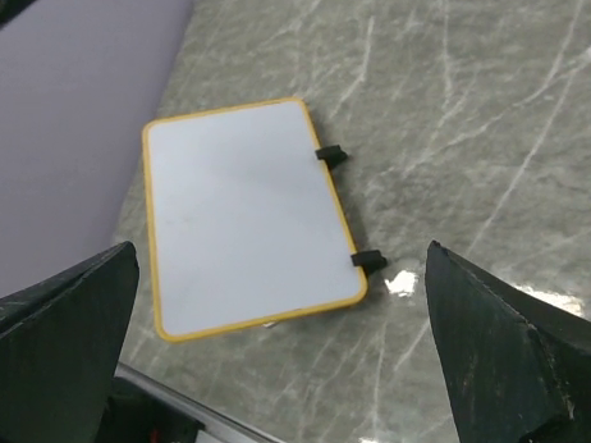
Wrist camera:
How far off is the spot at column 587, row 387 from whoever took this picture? 0.066 m.
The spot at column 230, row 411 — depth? 0.601 m.
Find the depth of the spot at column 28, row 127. 0.815 m.
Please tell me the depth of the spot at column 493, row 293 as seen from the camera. 0.103 m.
